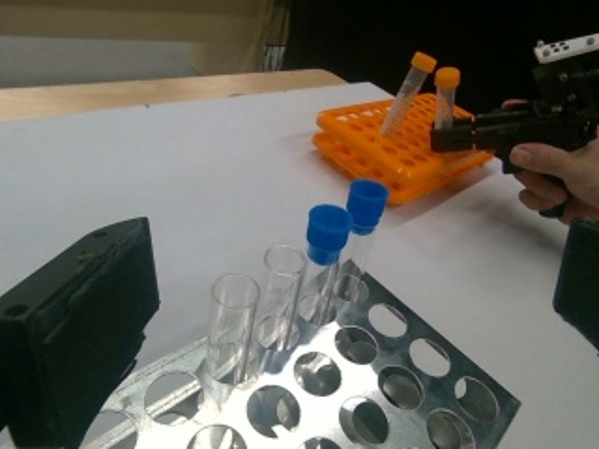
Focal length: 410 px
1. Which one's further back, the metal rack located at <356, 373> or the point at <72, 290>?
metal rack located at <356, 373>
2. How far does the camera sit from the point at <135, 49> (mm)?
1891
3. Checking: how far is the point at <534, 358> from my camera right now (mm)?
289
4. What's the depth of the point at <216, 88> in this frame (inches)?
22.0
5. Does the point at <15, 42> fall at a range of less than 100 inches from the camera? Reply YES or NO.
YES.
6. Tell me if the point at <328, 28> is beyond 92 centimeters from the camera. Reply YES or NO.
YES.
